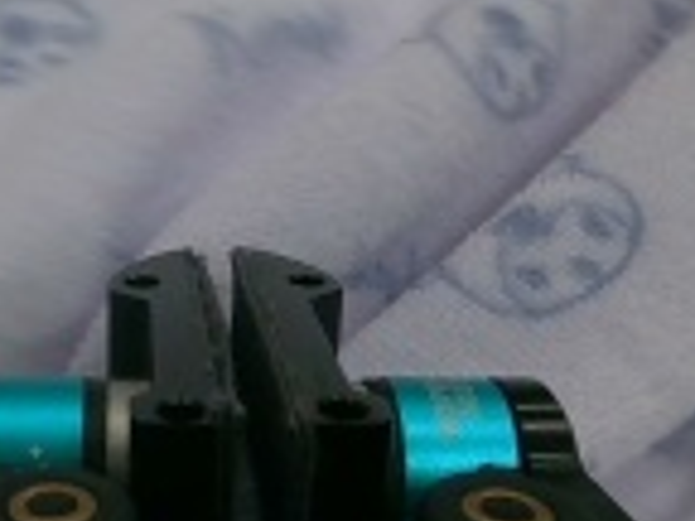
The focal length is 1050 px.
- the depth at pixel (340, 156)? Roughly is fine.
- 0.14 meters
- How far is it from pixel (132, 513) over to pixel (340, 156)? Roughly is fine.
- 0.08 meters
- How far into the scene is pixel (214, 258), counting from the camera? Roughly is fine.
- 0.12 meters
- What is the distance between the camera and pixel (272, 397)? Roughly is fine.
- 0.09 meters
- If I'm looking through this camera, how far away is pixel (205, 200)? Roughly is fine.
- 0.13 meters
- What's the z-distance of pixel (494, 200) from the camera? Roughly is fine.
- 0.15 meters
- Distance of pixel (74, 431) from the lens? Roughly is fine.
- 0.08 meters
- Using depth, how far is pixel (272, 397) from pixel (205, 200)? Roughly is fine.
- 0.05 meters
